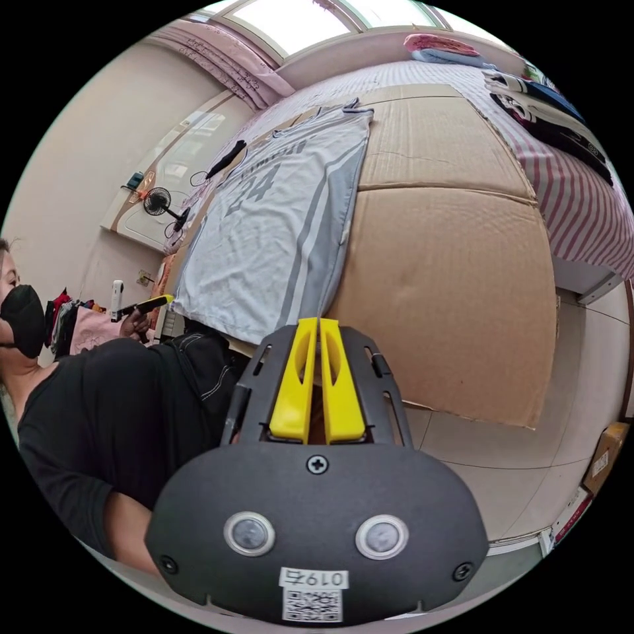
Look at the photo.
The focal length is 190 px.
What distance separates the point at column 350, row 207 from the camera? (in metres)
About 0.234 metres

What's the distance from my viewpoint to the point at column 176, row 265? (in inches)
About 27.7 inches

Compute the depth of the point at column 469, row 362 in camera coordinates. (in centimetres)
About 14.0 centimetres

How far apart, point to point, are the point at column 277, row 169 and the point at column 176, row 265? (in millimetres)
About 649 millimetres

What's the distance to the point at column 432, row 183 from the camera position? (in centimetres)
About 18.2 centimetres

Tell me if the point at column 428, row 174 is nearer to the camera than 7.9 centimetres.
No

